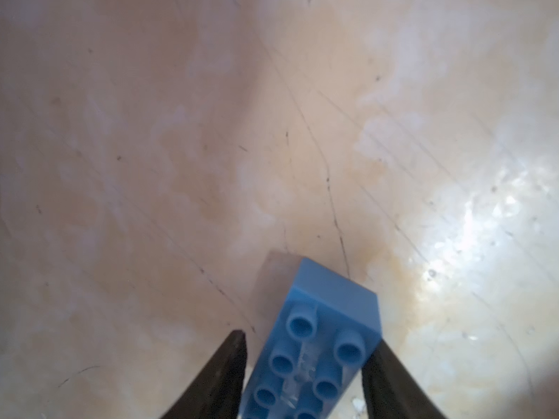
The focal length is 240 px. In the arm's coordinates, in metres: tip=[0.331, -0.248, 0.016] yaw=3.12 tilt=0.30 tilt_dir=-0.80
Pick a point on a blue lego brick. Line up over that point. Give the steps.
Blue lego brick: pixel (327, 331)
Where the gripper would land: (301, 342)
Offset right in the picture ≈ 0.012 m
Offset up in the picture ≈ 0.019 m
Picture right, in the arm's axes = (cos(yaw), sin(yaw)) = (cos(3.12), sin(3.12)) = (-1.000, 0.022)
Picture up, in the arm's axes = (-sin(yaw), cos(yaw)) = (-0.022, -1.000)
Move = offset right × picture right + offset up × picture up = 0.012 × (-1.000, 0.022) + 0.019 × (-0.022, -1.000) = (-0.012, -0.019) m
New position = tip + move = (0.331, -0.248) + (-0.012, -0.019) = (0.319, -0.267) m
Length of the move = √((-0.012)² + (-0.019)²) = 0.022 m
Lined up to begin with (within 0.02 m)? 0.022 ≥ 0.02, so no
